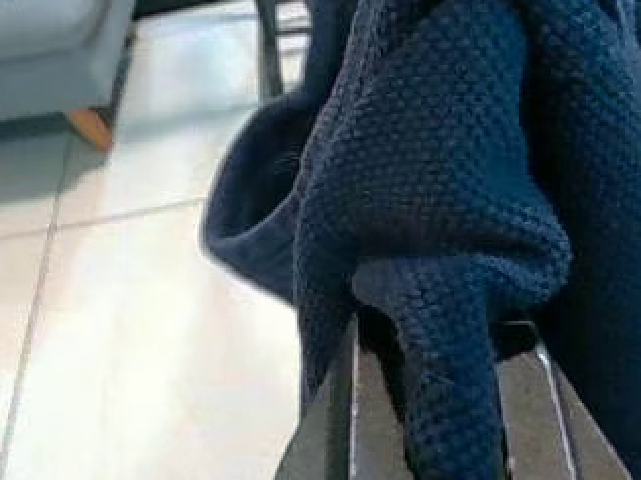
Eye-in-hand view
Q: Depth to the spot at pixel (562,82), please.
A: 87 mm
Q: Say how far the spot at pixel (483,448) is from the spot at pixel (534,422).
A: 7 mm
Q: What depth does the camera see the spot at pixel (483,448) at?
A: 72 mm
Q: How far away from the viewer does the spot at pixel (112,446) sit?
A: 1100 mm
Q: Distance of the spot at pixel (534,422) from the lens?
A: 75 mm
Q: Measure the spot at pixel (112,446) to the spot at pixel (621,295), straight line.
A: 1084 mm
